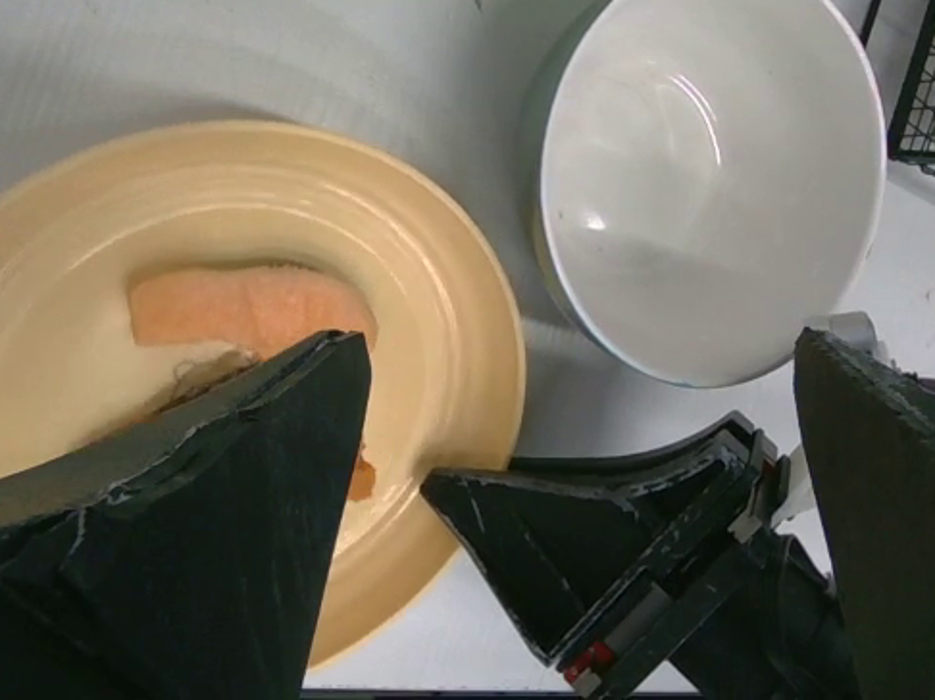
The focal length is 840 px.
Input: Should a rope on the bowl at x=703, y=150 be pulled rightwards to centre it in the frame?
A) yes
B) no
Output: B
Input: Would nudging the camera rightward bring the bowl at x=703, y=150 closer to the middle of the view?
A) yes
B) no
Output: A
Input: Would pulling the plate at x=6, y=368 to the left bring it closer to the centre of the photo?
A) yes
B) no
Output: B
